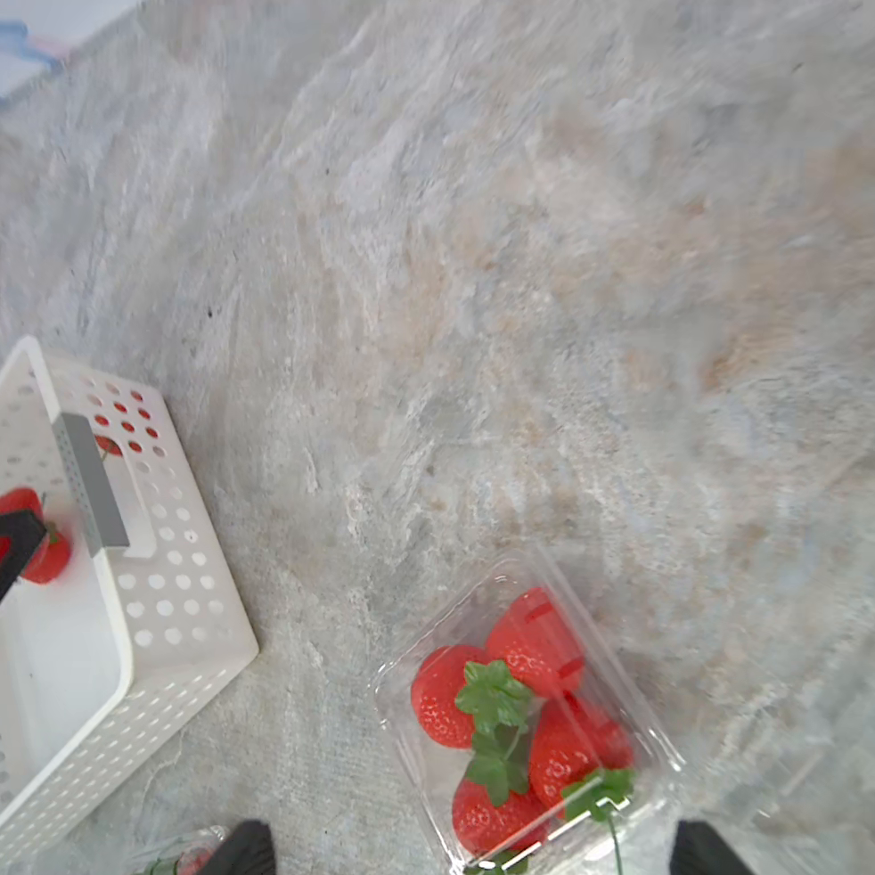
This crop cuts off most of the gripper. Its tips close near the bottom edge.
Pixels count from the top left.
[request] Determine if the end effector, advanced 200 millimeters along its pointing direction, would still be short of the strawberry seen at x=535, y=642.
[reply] Nope.
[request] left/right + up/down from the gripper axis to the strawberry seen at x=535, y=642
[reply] It's 18 millimeters right and 50 millimeters down.
